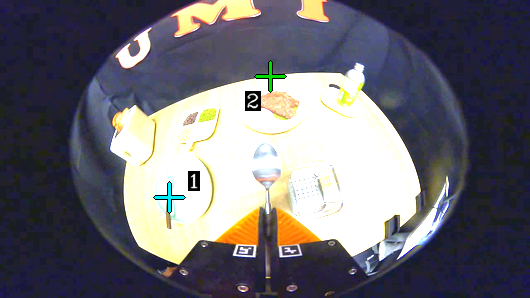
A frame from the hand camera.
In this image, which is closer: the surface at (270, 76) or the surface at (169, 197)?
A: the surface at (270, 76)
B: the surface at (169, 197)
B
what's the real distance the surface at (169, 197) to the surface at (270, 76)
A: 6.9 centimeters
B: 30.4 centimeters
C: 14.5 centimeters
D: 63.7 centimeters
D
